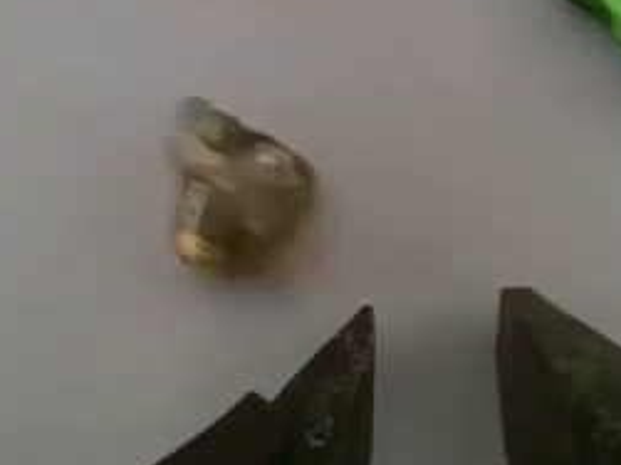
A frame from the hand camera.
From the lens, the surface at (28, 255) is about 116 mm away.
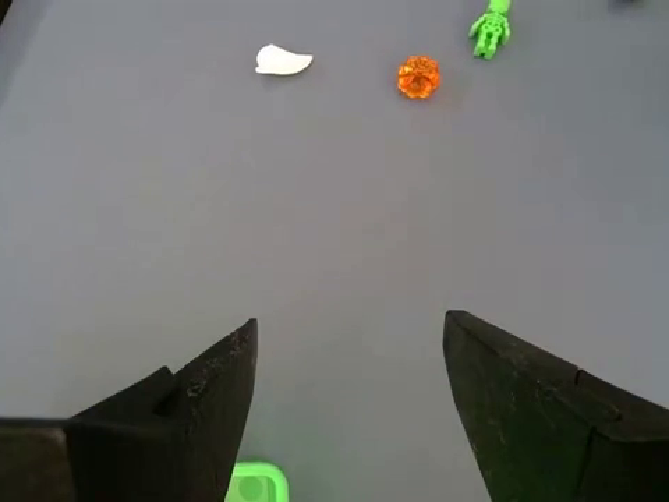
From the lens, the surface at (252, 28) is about 273 mm away.
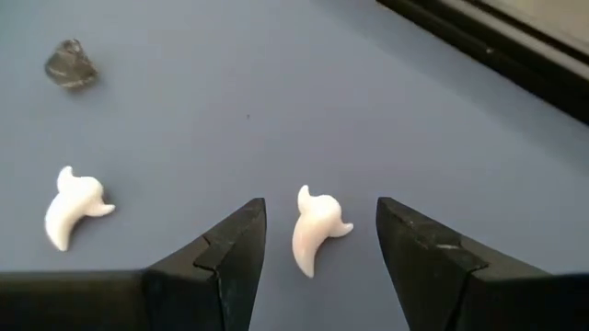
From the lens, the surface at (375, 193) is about 128 mm away.
